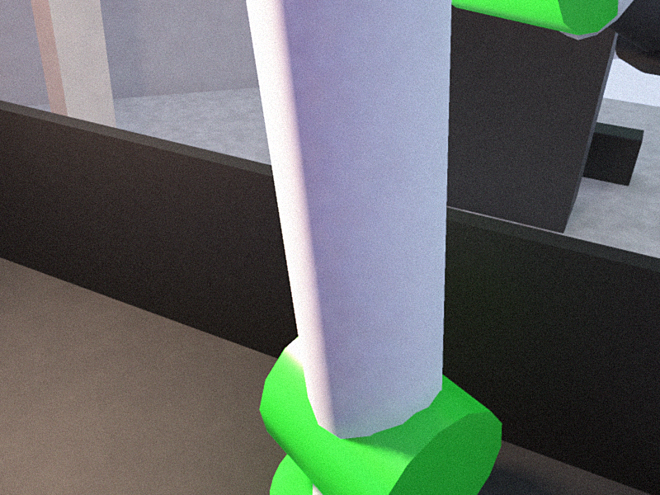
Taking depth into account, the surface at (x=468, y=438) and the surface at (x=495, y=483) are 16.1 cm apart.
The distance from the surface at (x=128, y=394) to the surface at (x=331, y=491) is 26.7 cm.
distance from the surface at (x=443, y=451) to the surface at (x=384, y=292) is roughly 11.8 cm
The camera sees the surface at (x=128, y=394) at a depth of 57.2 cm.
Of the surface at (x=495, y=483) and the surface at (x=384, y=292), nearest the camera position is the surface at (x=384, y=292).
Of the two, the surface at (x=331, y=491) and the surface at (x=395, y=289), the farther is the surface at (x=331, y=491).
